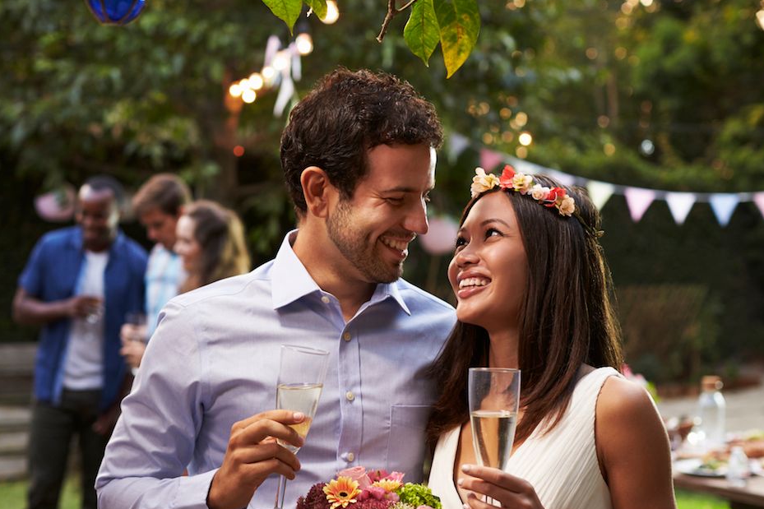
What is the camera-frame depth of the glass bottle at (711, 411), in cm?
546.5
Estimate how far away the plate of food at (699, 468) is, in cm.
489.5
